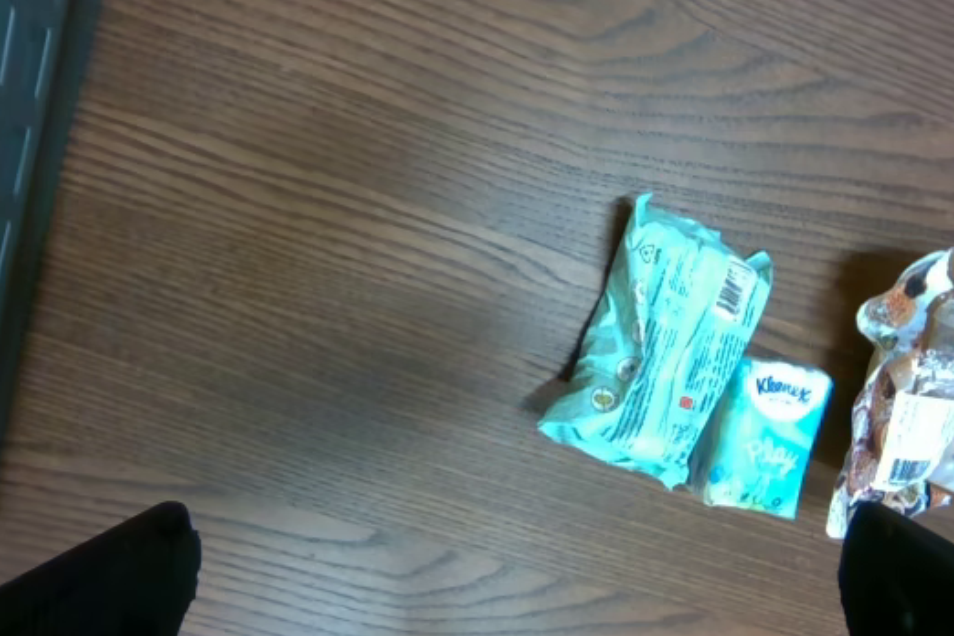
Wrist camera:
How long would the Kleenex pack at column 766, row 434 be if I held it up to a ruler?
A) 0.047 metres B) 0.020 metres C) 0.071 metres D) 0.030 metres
C

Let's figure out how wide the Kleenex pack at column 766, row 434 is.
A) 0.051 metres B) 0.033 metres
A

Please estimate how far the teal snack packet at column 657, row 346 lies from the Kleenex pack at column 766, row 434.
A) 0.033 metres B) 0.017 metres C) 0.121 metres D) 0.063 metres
D

